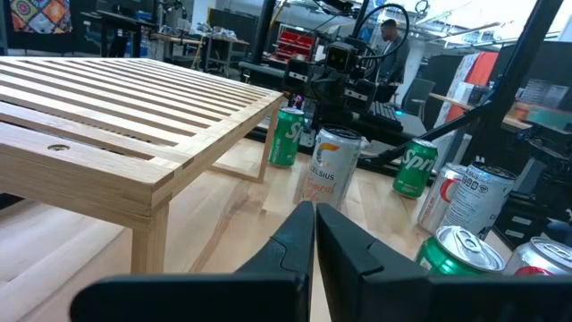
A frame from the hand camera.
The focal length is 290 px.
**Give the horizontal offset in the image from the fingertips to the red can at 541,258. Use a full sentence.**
In the left-right direction, the red can at 541,258 is displaced from the claw by 22.1 cm right.

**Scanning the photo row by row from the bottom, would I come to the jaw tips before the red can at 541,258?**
No.

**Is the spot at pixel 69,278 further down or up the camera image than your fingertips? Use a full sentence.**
The spot at pixel 69,278 is further down in the camera image.

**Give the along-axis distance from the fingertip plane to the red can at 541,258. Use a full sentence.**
Measured along the approach axis, the fingertips are short of the red can at 541,258 by 12.2 cm.

